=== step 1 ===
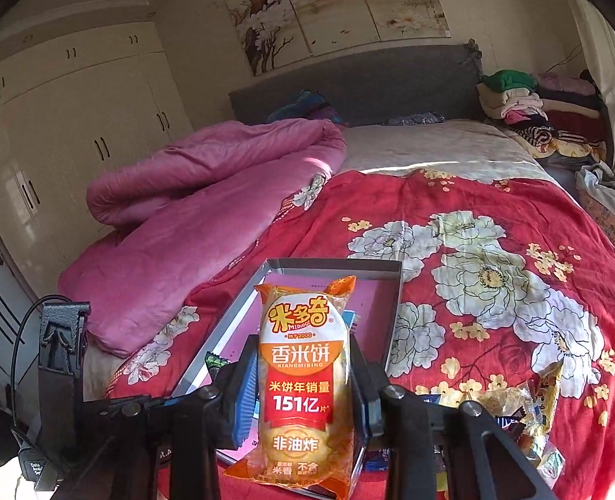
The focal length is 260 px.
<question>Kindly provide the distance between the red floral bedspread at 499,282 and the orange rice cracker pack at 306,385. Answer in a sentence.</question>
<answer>distance from the red floral bedspread at 499,282 to the orange rice cracker pack at 306,385 is roughly 1.1 ft</answer>
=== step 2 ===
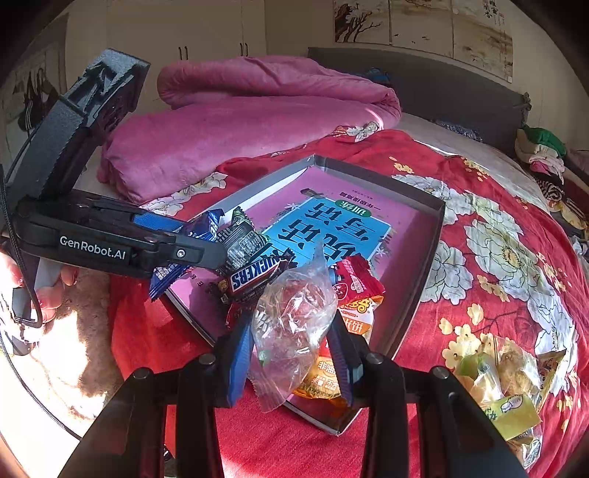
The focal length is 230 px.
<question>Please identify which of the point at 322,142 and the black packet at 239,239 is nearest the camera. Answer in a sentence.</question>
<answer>Looking at the point at 322,142 and the black packet at 239,239, the camera sits closer to the black packet at 239,239.</answer>
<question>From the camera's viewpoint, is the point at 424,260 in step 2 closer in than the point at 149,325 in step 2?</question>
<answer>No</answer>
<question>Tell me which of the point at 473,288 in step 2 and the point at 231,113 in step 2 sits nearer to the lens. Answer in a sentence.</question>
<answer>Comparing how far the point at 473,288 in step 2 and the point at 231,113 in step 2 are from the camera, the nearer is the point at 473,288 in step 2.</answer>
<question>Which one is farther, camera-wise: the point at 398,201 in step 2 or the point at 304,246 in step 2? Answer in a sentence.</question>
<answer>In terms of distance to the camera, between the point at 398,201 in step 2 and the point at 304,246 in step 2 the larger belongs to the point at 398,201 in step 2.</answer>
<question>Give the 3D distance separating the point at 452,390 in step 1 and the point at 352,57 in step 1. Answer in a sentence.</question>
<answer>The direct distance between the point at 452,390 in step 1 and the point at 352,57 in step 1 works out to 7.3 ft.</answer>
